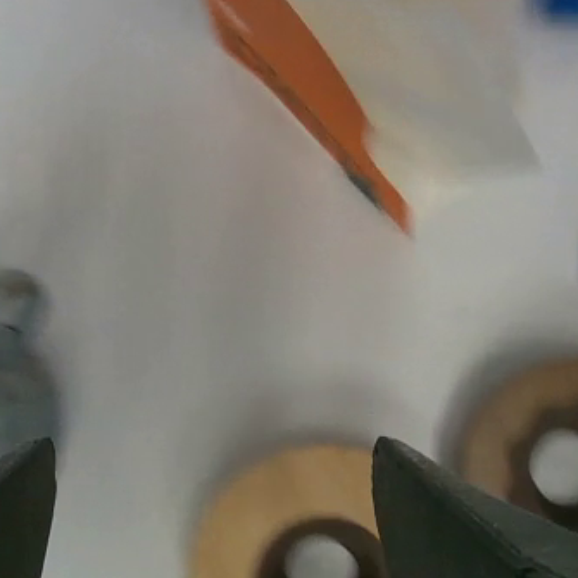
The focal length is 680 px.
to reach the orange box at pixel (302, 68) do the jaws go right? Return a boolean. true
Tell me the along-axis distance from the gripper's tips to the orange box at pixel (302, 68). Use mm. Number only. 157
